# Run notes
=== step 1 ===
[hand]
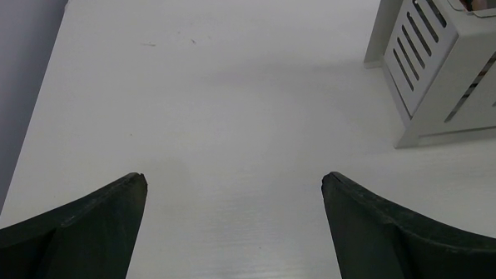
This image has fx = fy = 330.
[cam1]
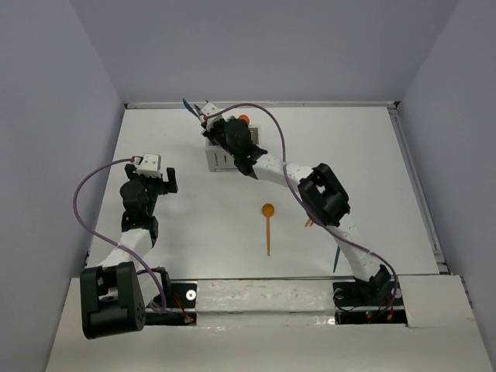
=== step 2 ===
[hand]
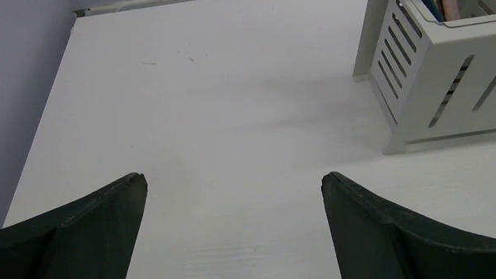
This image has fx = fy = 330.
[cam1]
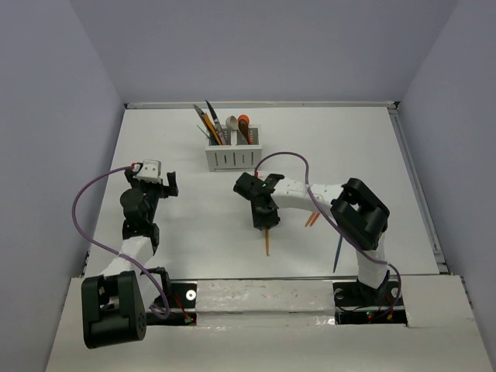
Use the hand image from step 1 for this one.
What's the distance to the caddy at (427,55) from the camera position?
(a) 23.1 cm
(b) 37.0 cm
a
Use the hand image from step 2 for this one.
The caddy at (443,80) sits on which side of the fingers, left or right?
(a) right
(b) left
a
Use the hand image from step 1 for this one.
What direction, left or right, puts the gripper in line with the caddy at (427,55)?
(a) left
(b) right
b
